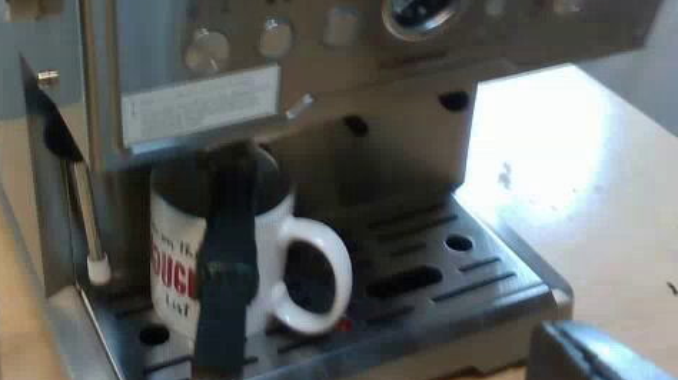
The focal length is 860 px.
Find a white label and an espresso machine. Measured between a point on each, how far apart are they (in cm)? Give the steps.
White label: pixel (199, 105), depth ≈ 35.4 cm
Espresso machine: pixel (311, 0), depth ≈ 34.6 cm
Gap in the image plane ≈ 6.0 cm
Depth gap = 35.4 - 34.6 = 0.8 cm
Straight-line distance = sqrt(gap in the image plane^2 + depth gap^2) = sqrt(6.0^2 + 0.8^2) = 6.1 cm
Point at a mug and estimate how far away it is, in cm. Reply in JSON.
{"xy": [180, 182], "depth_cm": 47.1}
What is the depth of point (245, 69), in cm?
35.3
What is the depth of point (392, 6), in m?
0.369
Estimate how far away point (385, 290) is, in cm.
55.6
